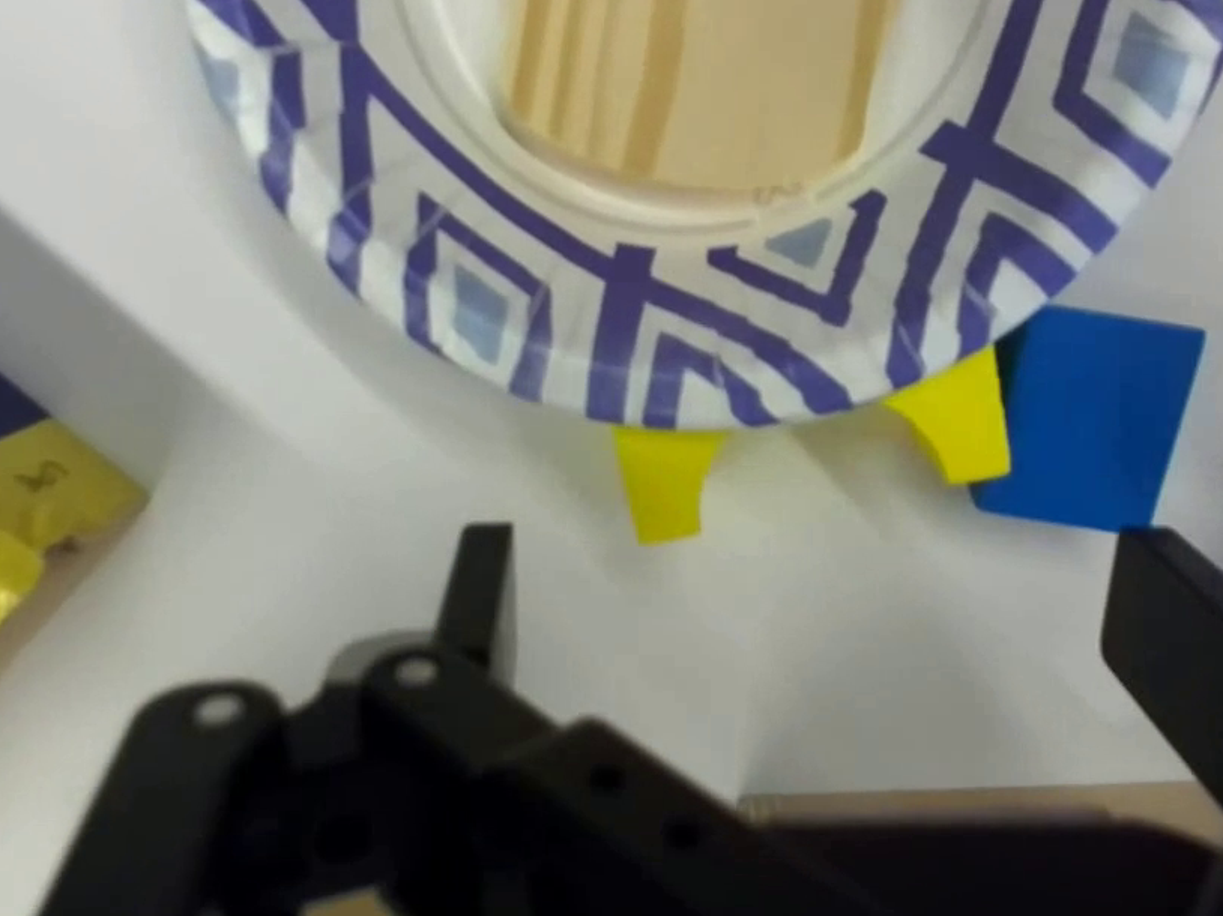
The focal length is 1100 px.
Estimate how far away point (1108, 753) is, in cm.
21.9
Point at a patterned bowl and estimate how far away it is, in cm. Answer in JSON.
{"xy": [667, 316], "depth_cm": 17.3}
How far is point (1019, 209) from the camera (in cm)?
16.1
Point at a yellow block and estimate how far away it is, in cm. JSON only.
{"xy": [947, 406], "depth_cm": 17.0}
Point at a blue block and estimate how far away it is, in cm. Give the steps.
Pixel: (1102, 368)
Edge pixels: (1067, 525), (1107, 315)
Size in the image = sqrt((1107 - 1067)**2 + (525 - 315)**2) = 214 px
Real size ~ 3.6 cm
Distance = focal length * real size / size in the image = 1100 * 3.6 / 214 = 18.5 cm
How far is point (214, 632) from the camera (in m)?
0.221
